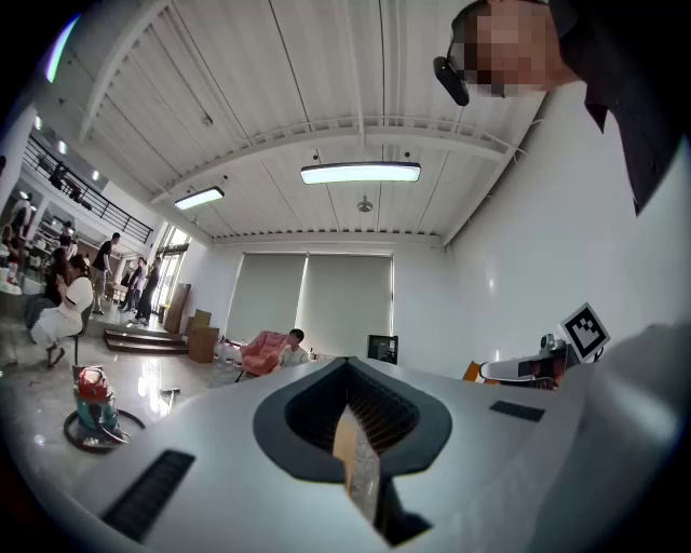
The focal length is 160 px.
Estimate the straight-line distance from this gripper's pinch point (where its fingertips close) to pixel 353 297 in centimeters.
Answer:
288.7

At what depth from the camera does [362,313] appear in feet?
9.39

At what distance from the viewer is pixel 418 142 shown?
116.1 centimetres

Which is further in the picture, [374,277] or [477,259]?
[374,277]

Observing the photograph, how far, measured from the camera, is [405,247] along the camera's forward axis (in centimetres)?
302.5

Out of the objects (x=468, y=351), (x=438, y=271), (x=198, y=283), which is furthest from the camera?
(x=198, y=283)

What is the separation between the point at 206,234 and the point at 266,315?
2.66 m

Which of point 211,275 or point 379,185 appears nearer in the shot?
point 379,185

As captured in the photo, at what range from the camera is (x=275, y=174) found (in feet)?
6.08

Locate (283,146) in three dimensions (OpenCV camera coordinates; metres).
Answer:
(-0.602, -1.334, 1.317)

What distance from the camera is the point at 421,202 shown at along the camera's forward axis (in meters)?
2.13

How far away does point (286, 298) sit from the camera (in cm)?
315.4

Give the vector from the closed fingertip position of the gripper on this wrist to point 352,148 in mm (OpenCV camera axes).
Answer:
(87, -1464, 1374)

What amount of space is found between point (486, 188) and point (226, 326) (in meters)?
5.02

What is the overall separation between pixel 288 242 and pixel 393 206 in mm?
2144

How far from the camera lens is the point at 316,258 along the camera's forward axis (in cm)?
334.5

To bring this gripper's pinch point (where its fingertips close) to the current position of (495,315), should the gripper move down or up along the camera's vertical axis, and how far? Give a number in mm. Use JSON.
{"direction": "down", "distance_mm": 389}

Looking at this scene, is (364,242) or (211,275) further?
(211,275)

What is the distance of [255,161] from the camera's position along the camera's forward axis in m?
1.63

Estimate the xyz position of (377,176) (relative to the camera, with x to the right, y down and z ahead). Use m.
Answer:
(0.330, -1.009, 1.434)

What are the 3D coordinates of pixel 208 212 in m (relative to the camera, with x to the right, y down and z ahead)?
(-2.657, -1.328, 2.557)

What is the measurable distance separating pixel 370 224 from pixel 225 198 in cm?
257.7

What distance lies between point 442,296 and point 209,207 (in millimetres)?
4580

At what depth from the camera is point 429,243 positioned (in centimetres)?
283.5

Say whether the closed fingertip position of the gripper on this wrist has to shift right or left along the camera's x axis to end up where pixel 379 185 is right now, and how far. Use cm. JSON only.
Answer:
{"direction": "right", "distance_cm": 46.2}

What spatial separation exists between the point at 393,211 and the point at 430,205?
0.57 m

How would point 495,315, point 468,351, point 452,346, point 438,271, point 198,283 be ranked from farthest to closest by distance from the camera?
point 198,283 > point 438,271 > point 452,346 > point 468,351 > point 495,315
